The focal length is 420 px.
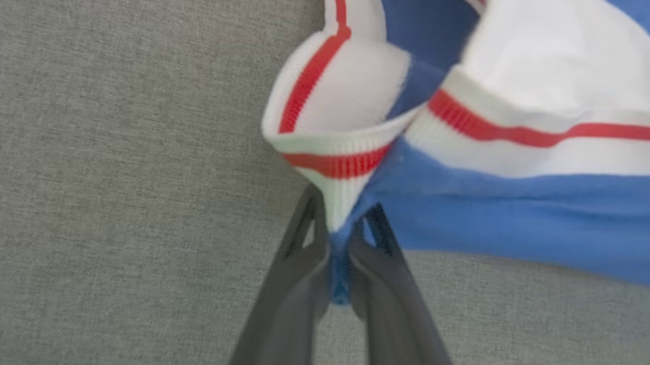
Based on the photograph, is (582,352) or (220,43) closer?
(220,43)

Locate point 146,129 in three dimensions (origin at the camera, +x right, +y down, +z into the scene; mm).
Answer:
(-69, -21, 161)

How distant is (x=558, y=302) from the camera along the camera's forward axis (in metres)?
0.206

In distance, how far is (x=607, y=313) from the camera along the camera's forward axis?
0.705ft

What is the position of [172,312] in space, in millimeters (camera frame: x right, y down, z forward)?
(-57, 48, 158)

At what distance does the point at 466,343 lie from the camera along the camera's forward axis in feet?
0.623

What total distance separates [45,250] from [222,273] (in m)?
0.063

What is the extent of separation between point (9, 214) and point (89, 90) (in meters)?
0.053

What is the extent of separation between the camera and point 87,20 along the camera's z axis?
16.1cm

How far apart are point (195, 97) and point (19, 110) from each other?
6.3 centimetres

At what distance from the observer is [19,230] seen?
14.6 centimetres

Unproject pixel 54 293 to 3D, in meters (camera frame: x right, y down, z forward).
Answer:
(-0.096, 0.039, 0.148)

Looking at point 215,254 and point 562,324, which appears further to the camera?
point 562,324

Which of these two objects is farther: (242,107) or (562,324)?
(562,324)

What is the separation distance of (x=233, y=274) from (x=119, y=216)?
0.157ft

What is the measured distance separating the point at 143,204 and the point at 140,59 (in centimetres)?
5.8

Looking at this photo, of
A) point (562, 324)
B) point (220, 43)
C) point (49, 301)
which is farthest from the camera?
point (562, 324)

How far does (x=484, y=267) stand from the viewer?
19.6cm

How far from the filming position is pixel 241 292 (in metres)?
0.165

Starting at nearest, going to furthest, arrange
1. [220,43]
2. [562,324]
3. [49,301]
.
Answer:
[49,301], [220,43], [562,324]

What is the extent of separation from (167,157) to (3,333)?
0.082m

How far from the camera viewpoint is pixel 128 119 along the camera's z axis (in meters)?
0.160

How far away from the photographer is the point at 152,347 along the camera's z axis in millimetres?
155
